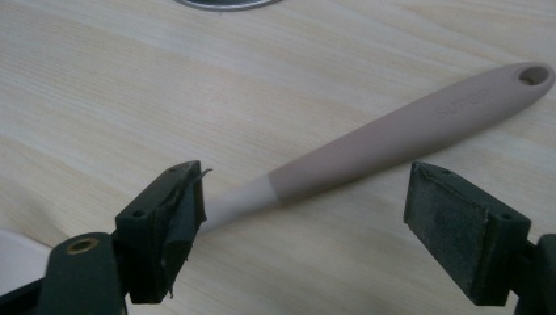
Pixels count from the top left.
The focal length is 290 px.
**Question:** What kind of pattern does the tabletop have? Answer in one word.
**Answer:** Woodgrain

**Question:** How far is the spot at pixel (509, 20) from where the picture was taken (m)? Digits only.
**Answer:** 0.145

**Question:** I need the actual distance from the handle near (394, 134) to the spot at pixel (299, 87), not the on-screen one. Answer in m. Digits only.
**Answer:** 0.053

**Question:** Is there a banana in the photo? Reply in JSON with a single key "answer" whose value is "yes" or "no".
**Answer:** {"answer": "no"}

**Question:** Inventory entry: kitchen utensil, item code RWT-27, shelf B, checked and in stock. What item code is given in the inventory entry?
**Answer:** Item code RWT-27

**Question:** the spot at pixel (188, 121) or the handle near (394, 134) nearer to camera
**Answer:** handle near (394, 134)

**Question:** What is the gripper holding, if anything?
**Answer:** The gripper doesn't appear to be holding anything, as its jaws are open.

**Question:** please estimate depth for the spot at pixel (400, 28)
Answer in m. Digits only.
**Answer:** 0.150

